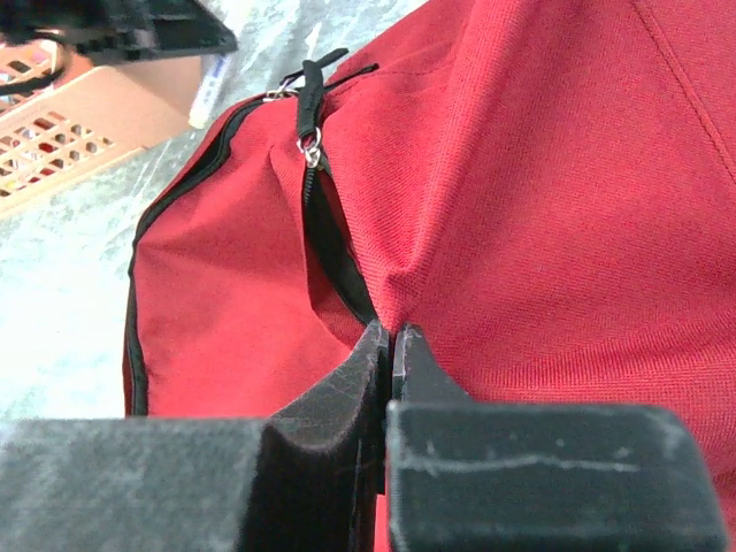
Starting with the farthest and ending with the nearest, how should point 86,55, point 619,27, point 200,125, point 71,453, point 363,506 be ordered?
point 200,125
point 86,55
point 619,27
point 363,506
point 71,453

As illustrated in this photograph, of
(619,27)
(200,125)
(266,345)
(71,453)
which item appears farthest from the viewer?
(200,125)

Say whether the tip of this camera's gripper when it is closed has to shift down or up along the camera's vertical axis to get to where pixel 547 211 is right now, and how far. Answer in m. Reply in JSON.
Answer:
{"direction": "up", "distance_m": 0.043}

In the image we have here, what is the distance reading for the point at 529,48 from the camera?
0.629 ft

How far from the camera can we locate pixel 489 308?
0.608 ft

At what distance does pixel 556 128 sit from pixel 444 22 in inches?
4.94

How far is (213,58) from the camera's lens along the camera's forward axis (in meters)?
0.46

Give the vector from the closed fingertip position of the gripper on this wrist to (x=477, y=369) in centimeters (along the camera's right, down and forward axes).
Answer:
(3.2, 1.7, 3.5)

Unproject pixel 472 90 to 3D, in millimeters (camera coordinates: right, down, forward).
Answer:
(36, -65, 171)

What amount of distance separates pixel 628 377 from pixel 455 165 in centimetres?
10.2

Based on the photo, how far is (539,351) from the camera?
18.8 cm

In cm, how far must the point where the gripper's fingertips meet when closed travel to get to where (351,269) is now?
9.0

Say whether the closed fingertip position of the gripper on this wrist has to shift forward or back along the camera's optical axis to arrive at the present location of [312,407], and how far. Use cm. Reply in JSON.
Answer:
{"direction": "back", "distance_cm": 6.4}

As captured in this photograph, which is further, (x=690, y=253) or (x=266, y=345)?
(x=266, y=345)

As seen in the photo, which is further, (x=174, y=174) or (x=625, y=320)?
(x=174, y=174)

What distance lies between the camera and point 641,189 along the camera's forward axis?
18.9 centimetres

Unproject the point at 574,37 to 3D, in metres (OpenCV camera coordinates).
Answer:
(0.088, -0.102, 0.203)

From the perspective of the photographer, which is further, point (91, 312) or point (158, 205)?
point (91, 312)

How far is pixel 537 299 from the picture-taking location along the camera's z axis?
0.19 meters

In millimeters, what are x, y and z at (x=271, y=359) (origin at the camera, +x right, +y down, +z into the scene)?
(-55, 48, 296)

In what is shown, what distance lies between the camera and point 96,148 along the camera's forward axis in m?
0.47

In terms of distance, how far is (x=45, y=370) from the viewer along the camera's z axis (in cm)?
46.5

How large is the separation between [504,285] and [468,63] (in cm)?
8.2

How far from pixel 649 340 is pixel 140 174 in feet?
1.45

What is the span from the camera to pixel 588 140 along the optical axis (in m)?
0.20

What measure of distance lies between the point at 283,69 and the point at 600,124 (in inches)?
11.71
